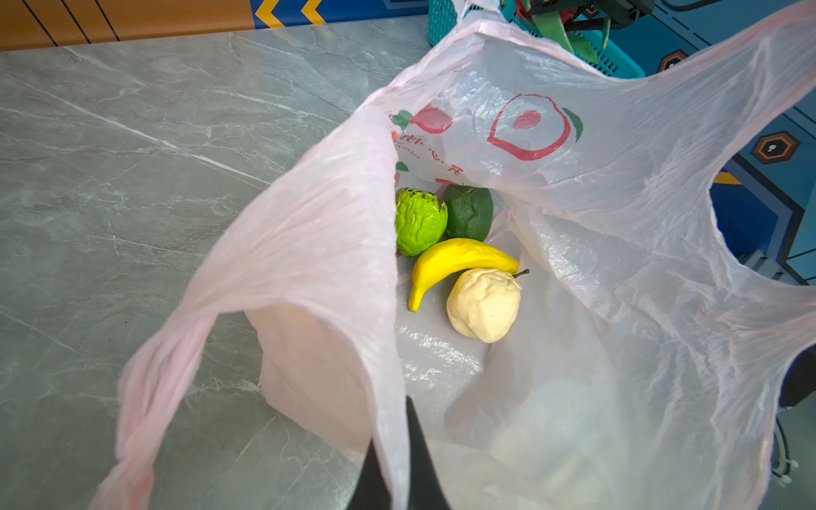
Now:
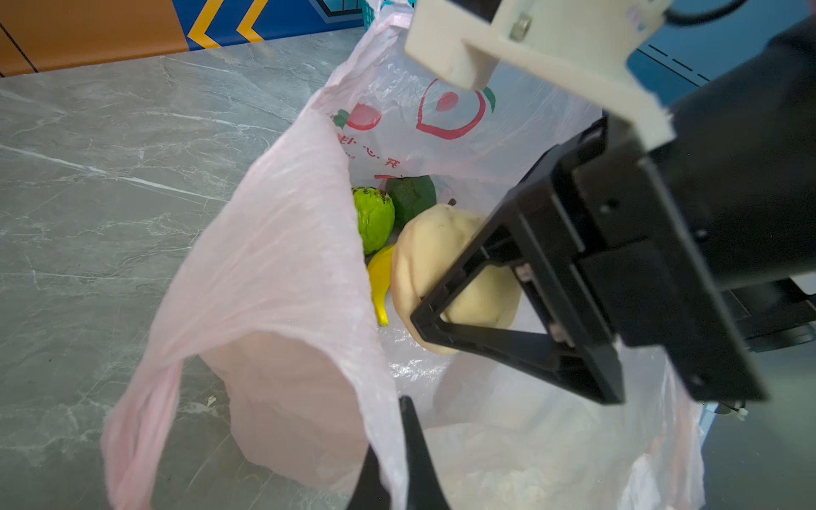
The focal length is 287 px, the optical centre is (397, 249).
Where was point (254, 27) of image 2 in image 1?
[318, 9]
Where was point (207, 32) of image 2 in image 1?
[273, 11]
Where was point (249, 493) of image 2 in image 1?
[290, 473]
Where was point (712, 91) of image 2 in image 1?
moved
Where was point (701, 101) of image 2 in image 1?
moved
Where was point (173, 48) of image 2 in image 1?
[240, 25]
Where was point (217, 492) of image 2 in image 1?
[263, 467]
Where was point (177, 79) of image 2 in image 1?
[243, 58]
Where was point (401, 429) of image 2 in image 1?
on the gripper
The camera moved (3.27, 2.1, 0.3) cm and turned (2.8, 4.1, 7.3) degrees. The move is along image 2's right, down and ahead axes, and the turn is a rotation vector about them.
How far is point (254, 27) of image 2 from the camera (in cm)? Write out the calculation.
Match in image 1: (318, 9)
Lens distortion: small, but non-square pixels can throw off triangulation
Depth by eye ≈ 55.3 cm
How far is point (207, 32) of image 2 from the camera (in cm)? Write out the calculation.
Match in image 1: (273, 11)
Lens distortion: small, but non-square pixels can throw off triangulation
Depth by eye ≈ 51.3 cm
